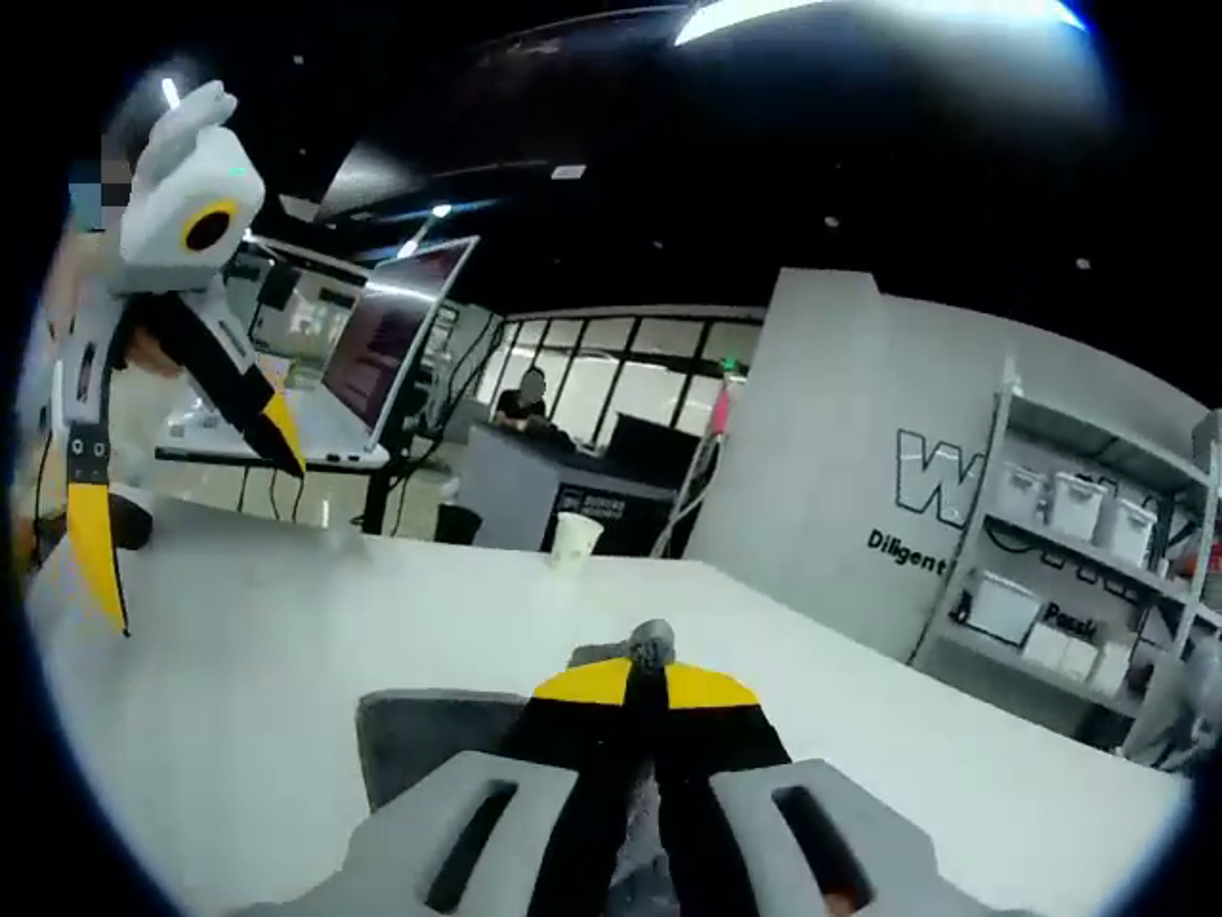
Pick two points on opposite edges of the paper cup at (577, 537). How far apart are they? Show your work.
Actual size ≈ 7.3 cm
Edge pixels: (573, 563), (581, 516)
Size in the image = √((581 - 573)² + (563 - 516)²) = 48 px
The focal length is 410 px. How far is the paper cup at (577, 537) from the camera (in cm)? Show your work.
Depth = focal length · actual size / size in the image = 410 · 7.3 / 48 = 62.4 cm
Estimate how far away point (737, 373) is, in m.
3.456
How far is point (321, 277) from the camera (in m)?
4.483
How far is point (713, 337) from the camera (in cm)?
373.9
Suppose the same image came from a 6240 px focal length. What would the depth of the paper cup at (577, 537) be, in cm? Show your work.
Depth = focal length · actual size / size in the image = 6240 · 7.3 / 48 = 949.0 cm
